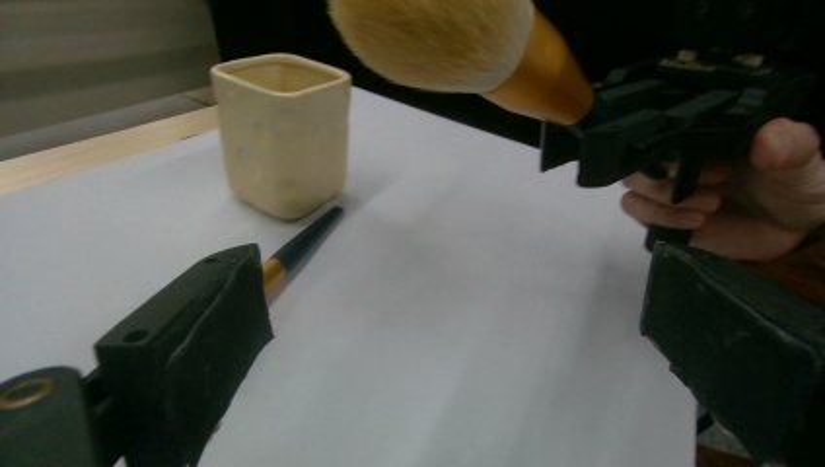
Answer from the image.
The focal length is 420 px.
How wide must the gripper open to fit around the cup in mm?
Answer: 96 millimetres
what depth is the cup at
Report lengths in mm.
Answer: 298 millimetres
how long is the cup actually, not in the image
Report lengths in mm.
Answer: 137 millimetres
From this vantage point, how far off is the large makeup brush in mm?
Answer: 105 millimetres
